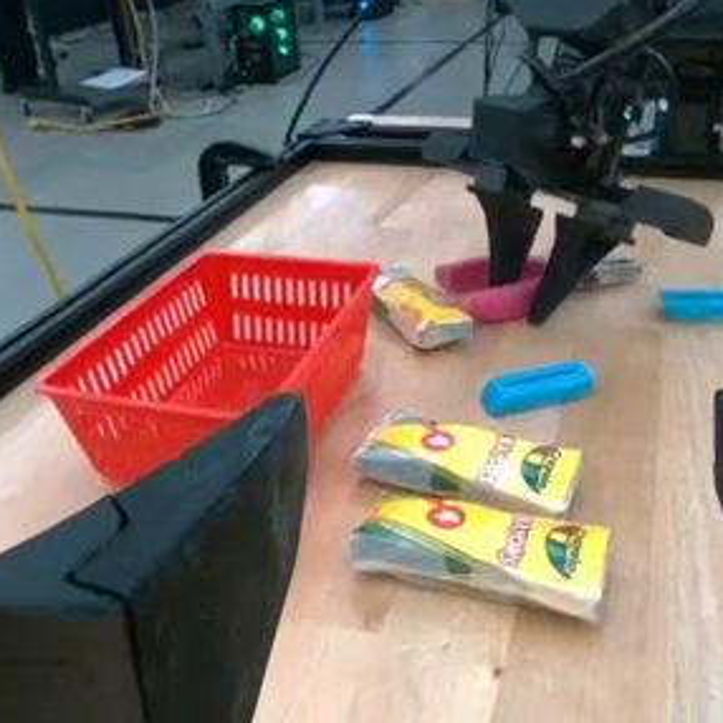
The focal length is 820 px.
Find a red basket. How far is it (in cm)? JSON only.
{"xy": [246, 332], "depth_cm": 47.2}
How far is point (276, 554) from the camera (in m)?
0.091
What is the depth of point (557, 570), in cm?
29.3
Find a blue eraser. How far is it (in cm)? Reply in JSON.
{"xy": [559, 382], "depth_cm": 41.9}
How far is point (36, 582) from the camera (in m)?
0.060
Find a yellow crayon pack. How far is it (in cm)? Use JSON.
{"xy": [431, 542], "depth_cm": 30.3}
